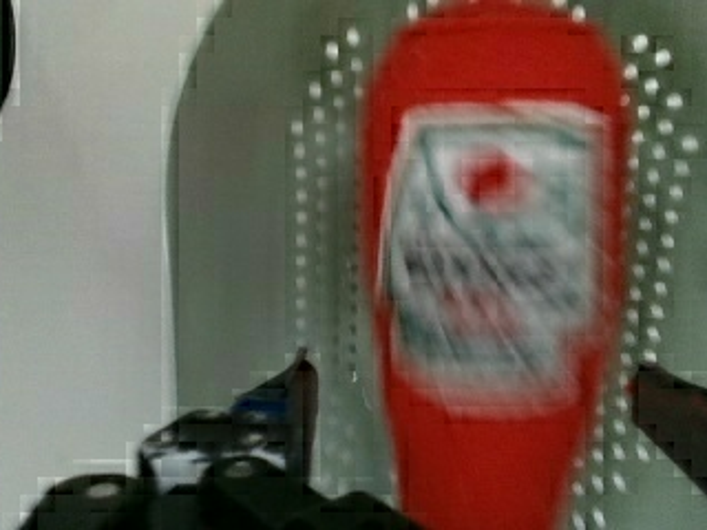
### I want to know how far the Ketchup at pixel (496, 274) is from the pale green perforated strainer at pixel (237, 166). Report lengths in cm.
9.7 cm

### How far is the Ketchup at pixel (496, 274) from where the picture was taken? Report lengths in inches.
6.7 in

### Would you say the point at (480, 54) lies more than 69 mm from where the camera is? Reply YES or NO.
YES

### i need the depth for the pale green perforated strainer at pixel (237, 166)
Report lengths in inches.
8.8 in

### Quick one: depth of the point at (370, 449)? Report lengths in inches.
9.0 in

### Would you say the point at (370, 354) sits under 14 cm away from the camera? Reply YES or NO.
NO

